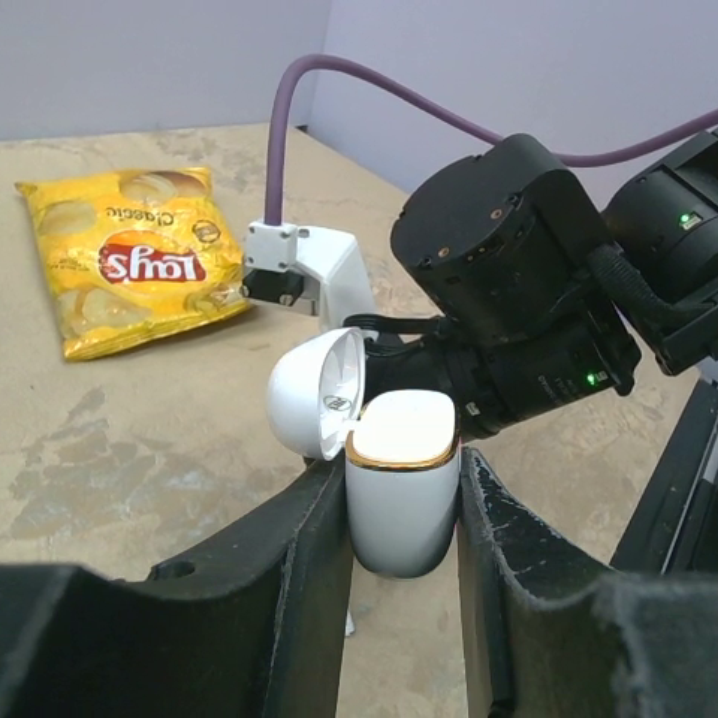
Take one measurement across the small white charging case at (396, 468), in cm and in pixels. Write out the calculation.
Real span ≈ 4.8 cm
Opposite edges: (311, 340), (448, 545)
Span in pixels = √((448 - 311)² + (545 - 340)²) = 247 px
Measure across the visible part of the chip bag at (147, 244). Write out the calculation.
Real span ≈ 15.8 cm
Opposite edges: (46, 273), (224, 223)
Span in pixels = √((224 - 46)² + (273 - 223)²) = 185 px
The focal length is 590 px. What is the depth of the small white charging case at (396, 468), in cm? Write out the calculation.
Depth = focal length × real span / span in pixels = 590 × 4.8 / 247 = 11.5 cm
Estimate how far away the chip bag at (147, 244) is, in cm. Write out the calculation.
Depth = focal length × real span / span in pixels = 590 × 15.8 / 185 = 50.4 cm
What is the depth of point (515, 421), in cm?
27.5
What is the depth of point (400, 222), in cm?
22.3
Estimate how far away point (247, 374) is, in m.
0.442
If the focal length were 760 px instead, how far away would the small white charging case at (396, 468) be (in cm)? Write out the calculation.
Depth = focal length × real span / span in pixels = 760 × 4.8 / 247 = 14.8 cm
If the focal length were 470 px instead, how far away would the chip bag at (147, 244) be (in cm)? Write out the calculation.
Depth = focal length × real span / span in pixels = 470 × 15.8 / 185 = 40.1 cm
